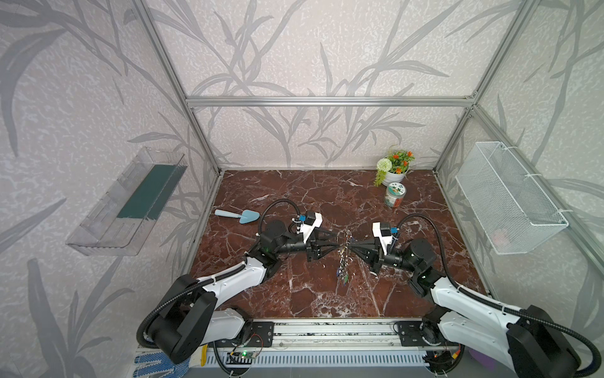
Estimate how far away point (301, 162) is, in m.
1.255
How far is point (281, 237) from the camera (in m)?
0.628
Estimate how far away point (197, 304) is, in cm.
42.7
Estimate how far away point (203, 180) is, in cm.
116.5
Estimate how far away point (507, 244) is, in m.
0.731
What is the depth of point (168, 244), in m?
0.886
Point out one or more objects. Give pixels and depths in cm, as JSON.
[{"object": "aluminium base rail", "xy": [388, 344], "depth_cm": 74.0}, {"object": "small printed jar", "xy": [395, 192], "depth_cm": 103.6}, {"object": "potted artificial flower plant", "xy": [393, 168], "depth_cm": 106.6}, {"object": "white wire mesh basket", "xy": [509, 219], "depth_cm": 79.6}]
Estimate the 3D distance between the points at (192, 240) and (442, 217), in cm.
113.2
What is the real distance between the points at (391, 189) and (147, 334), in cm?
93.6
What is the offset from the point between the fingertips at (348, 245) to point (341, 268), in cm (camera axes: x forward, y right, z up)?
3.6, -1.7, -8.0
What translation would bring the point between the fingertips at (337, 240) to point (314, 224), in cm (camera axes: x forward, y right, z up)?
-6.3, -7.1, 5.7
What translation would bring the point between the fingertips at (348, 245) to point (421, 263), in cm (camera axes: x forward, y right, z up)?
-10.6, 17.5, -1.9
